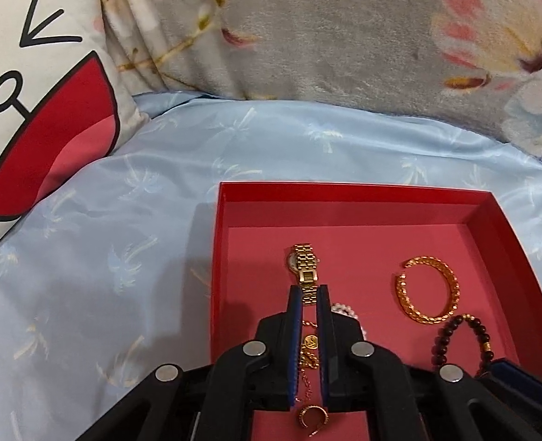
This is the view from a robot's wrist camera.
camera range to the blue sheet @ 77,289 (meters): 0.180
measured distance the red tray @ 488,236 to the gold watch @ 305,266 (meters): 0.178
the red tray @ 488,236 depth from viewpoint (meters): 0.210
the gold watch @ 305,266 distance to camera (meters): 0.196
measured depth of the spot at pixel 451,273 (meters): 0.199
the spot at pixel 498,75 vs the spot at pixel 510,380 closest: spot at pixel 510,380
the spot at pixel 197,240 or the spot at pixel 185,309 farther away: spot at pixel 197,240
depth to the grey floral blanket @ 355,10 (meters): 0.208
